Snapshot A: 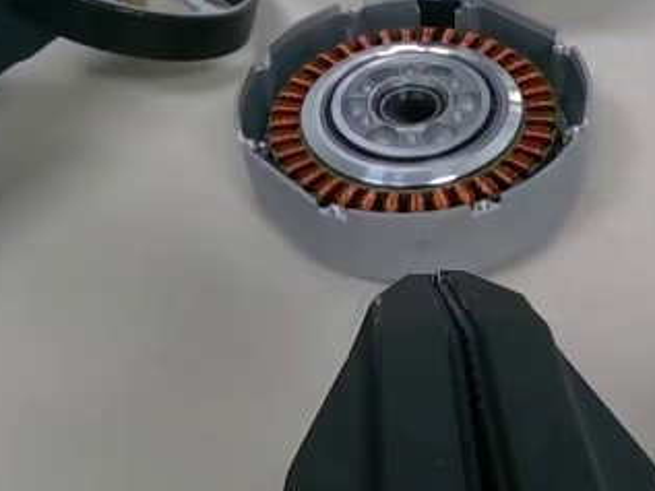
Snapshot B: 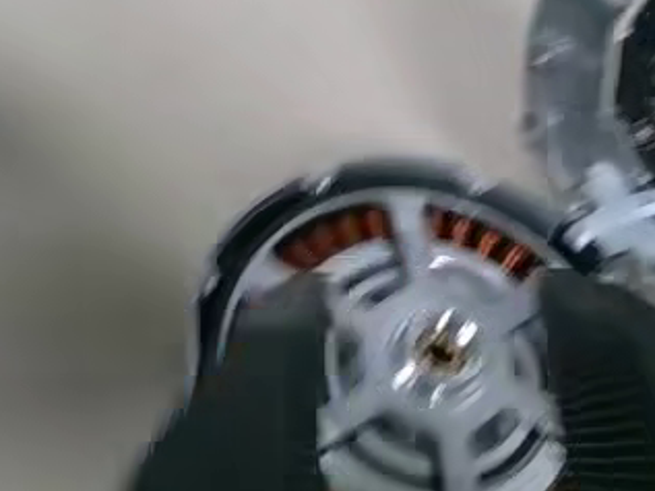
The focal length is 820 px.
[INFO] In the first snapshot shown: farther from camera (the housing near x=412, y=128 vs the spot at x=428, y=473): housing near x=412, y=128
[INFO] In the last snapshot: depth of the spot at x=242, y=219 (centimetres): 14.3
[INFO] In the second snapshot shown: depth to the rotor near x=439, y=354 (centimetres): 13.8
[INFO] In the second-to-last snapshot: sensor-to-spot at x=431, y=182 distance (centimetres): 19.8
